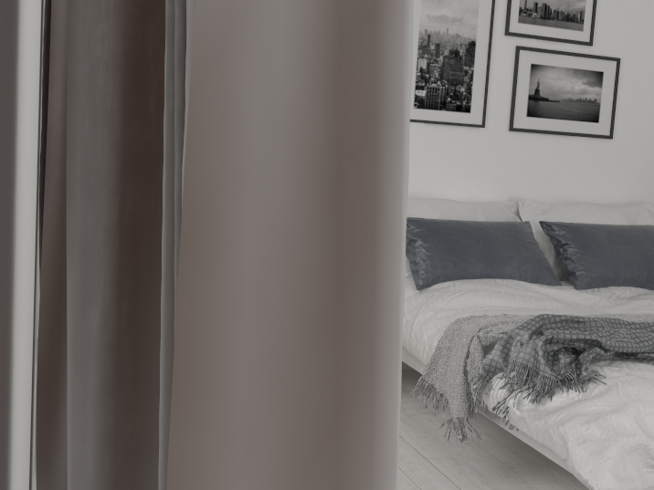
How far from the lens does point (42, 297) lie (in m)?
1.64

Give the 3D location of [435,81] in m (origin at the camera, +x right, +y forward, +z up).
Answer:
(0.60, 4.47, 0.91)

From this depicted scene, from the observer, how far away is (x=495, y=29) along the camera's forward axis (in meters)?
4.55

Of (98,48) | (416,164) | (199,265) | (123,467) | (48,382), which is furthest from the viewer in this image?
(416,164)

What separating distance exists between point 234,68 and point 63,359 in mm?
1539

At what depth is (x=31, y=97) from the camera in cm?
109

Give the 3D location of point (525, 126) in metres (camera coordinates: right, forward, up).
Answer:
(1.16, 4.69, 0.69)

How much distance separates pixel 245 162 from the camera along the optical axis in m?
0.27

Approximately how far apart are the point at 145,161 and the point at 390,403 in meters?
0.42

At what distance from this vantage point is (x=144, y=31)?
0.65 meters

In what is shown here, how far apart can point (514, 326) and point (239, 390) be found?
2842 mm

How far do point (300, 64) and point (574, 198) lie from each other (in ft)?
15.9

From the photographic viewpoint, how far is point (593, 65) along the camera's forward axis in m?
4.78

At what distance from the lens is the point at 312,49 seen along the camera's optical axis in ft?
0.95

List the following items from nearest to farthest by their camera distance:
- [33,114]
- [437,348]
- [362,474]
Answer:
[362,474] < [33,114] < [437,348]

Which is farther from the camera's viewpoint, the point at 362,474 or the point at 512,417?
the point at 512,417

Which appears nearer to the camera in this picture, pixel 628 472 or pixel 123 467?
pixel 123 467

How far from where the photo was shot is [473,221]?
13.8 ft

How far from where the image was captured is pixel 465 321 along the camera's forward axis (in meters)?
3.21

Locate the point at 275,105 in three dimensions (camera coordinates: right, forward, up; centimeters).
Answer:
(-2, 28, 5)

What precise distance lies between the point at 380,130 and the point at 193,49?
0.28 feet

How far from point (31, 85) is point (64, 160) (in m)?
0.58

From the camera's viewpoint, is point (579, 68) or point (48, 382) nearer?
point (48, 382)
